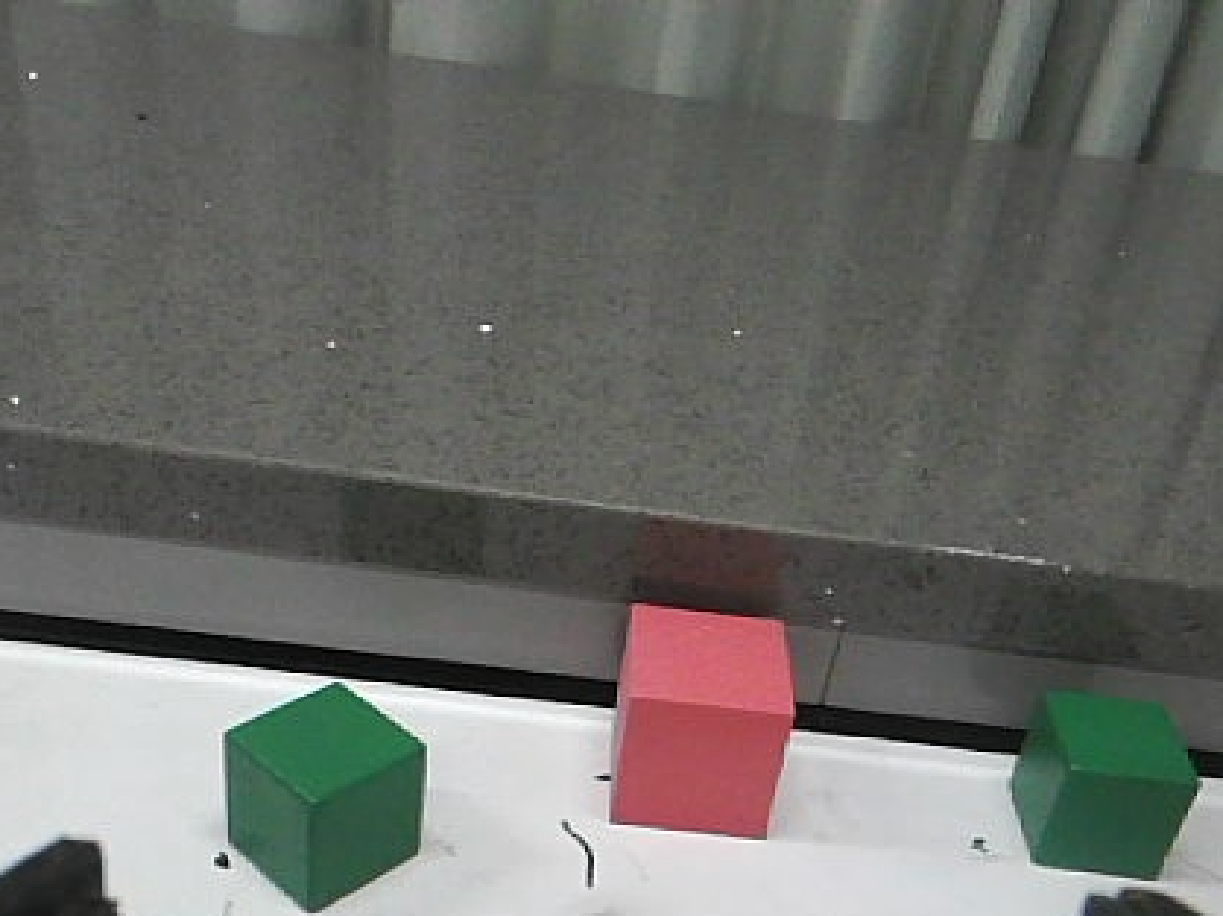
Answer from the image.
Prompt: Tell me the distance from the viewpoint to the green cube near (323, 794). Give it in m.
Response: 0.455 metres

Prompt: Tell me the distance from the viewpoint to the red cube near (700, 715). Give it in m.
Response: 0.503 metres

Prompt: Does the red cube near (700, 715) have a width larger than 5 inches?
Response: no

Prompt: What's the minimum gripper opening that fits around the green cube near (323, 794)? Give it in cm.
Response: 7.7 centimetres

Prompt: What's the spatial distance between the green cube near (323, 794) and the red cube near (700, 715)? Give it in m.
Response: 0.133 metres

